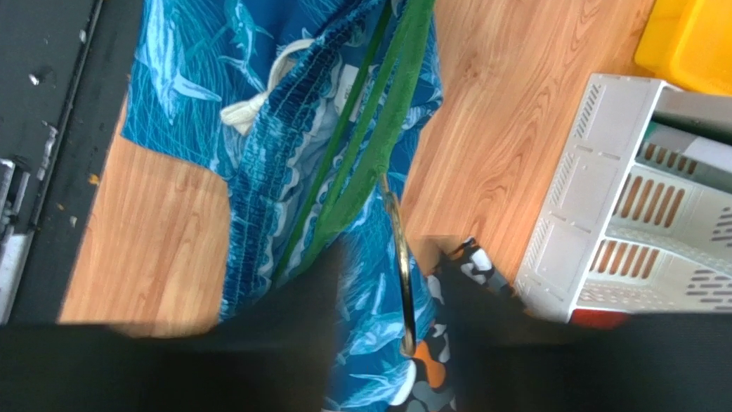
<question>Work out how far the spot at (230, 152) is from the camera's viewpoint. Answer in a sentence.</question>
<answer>The spot at (230, 152) sits about 13.6 in away.</answer>
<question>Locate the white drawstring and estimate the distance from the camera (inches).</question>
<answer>(243, 112), 13.1 in</answer>
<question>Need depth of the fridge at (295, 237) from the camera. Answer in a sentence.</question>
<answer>I don't see the fridge anywhere in the frame.</answer>
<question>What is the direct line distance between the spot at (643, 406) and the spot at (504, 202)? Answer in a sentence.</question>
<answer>My estimate is 19.4 in.</answer>
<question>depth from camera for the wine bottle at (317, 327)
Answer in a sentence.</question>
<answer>I can't spot any wine bottle.</answer>
